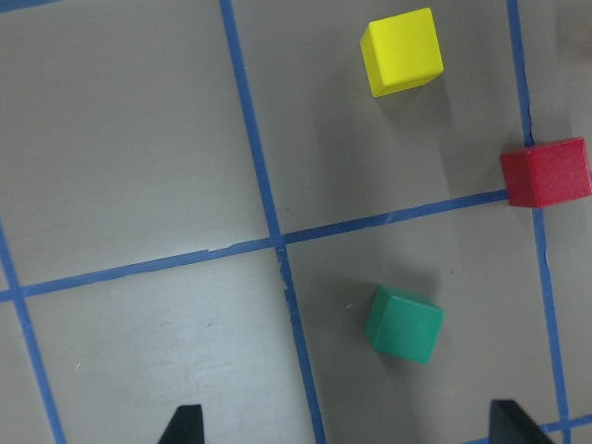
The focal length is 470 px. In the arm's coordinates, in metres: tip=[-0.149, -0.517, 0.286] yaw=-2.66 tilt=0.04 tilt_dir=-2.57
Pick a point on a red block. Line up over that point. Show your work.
Red block: at (547, 174)
Where the gripper would land: (309, 276)
Error right in the image ~ 0.194 m
Error up in the image ~ 0.089 m
Image right, in the arm's axes = (cos(yaw), sin(yaw)) = (cos(-2.66), sin(-2.66)) = (-0.886, -0.463)
Image up, in the arm's axes = (-sin(yaw), cos(yaw)) = (0.463, -0.886)
Move = error right * image right + error up * image up = 0.194 * (-0.886, -0.463) + 0.089 * (0.463, -0.886) = (-0.131, -0.169) m
New position = tip + move = (-0.149, -0.517) + (-0.131, -0.169) = (-0.280, -0.686) m
Distance to move = sqrt((-0.131)**2 + (-0.169)**2) = 0.214 m
Lined up before moving (within 0.02 m)? 0.214 >= 0.02, so no
